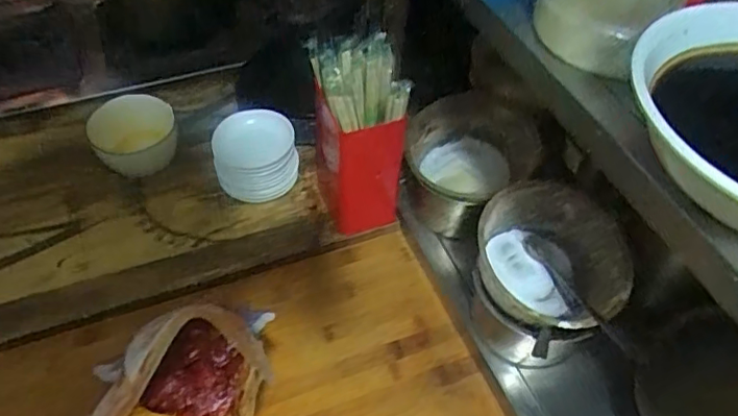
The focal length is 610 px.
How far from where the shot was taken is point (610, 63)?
15.07 inches

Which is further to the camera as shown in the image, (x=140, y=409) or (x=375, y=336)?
(x=375, y=336)

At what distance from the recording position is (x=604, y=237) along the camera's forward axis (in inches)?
23.33

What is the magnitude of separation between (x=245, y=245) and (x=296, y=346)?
5.39 inches

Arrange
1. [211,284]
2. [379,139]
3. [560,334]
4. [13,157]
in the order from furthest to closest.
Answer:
1. [13,157]
2. [211,284]
3. [379,139]
4. [560,334]

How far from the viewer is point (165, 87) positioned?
2.886ft

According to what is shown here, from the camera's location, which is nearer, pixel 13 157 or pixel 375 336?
pixel 375 336

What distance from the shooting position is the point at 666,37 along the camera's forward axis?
32.6 cm

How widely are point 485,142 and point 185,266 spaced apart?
374 millimetres

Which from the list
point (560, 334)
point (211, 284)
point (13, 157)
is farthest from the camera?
point (13, 157)

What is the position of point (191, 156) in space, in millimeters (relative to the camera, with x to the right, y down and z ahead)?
(-243, -70, 828)

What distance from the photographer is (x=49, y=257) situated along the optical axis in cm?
68.5

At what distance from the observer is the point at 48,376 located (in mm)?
612

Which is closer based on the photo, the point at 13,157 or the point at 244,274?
the point at 244,274

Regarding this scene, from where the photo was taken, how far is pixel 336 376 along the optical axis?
2.028 feet

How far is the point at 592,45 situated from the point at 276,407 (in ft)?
1.428

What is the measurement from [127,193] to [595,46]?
57.6 cm

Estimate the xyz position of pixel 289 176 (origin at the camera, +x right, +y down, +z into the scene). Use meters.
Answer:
(-0.095, -0.037, 0.724)

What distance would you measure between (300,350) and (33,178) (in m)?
0.418

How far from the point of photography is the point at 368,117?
0.639m

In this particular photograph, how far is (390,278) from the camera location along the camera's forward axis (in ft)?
2.274

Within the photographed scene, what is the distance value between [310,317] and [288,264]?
0.234ft

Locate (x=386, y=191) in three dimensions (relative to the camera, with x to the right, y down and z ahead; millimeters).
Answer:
(19, -18, 673)
